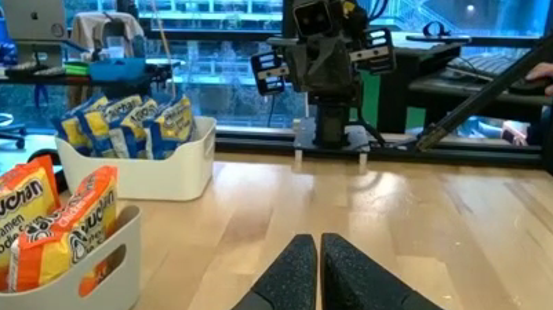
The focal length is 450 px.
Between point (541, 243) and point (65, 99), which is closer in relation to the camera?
point (541, 243)

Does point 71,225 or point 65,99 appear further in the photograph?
point 65,99

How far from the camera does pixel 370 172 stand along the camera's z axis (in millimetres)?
697

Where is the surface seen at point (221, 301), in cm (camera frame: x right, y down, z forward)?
(-4.8, 12.8, 38.4)

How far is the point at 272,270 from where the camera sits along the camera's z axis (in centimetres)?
8.3

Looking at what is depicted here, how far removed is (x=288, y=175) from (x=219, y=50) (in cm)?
278.8

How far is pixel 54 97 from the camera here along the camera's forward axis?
130.28 inches

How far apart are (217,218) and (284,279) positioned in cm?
46.8

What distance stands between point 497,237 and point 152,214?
0.408 m

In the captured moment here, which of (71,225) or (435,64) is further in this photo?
(435,64)

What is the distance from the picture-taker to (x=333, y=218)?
54.4cm

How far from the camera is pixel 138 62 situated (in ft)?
6.939

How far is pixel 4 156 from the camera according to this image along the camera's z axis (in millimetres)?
3211

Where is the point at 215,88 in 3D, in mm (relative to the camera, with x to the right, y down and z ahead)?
(-456, -493, 3371)

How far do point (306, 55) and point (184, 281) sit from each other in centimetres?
31.1

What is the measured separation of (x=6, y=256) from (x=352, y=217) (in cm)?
37.4

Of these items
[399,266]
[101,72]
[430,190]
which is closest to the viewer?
[399,266]

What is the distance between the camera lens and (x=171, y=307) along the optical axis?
0.374m

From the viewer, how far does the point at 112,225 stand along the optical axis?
1.156 feet

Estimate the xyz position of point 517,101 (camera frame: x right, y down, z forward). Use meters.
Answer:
(0.536, -0.119, 0.996)

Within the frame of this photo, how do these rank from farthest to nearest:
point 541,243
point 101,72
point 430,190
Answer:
point 101,72, point 430,190, point 541,243

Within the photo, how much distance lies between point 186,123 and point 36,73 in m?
1.707

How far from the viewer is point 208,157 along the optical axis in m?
0.634
